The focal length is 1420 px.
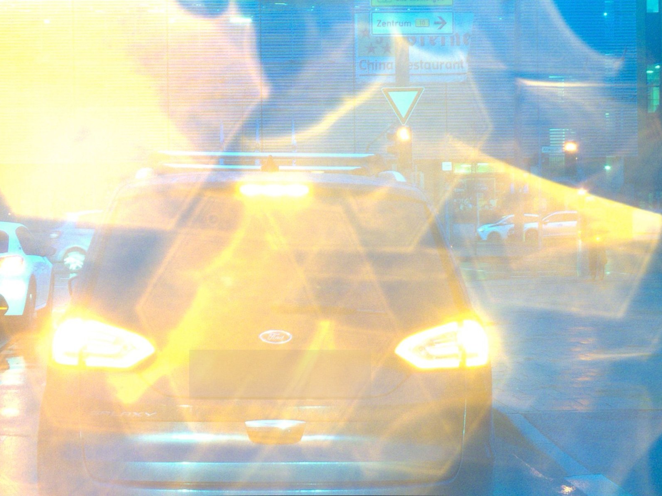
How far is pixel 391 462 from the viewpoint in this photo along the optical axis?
505 centimetres

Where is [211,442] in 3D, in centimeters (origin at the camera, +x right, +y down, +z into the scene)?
(-43, 69, 504)

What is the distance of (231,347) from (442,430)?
82 cm

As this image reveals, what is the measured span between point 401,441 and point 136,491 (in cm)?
97

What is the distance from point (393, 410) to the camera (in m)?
5.15

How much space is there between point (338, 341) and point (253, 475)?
564 mm

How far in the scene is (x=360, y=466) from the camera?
16.5ft

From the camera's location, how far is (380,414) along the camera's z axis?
5095 millimetres

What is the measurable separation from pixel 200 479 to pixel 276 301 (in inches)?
27.0

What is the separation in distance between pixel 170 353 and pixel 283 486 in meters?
0.63

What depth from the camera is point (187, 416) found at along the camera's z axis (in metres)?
5.06

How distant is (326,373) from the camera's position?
16.9 ft

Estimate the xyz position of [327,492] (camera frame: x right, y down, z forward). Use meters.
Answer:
(-0.01, 0.87, 5.07)

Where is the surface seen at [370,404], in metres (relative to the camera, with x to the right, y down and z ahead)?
(0.14, 0.55, 5.05)

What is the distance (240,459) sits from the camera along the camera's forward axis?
16.6ft

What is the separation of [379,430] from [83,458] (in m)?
1.08

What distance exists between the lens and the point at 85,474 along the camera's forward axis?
5.07 metres

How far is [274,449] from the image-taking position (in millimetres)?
5072
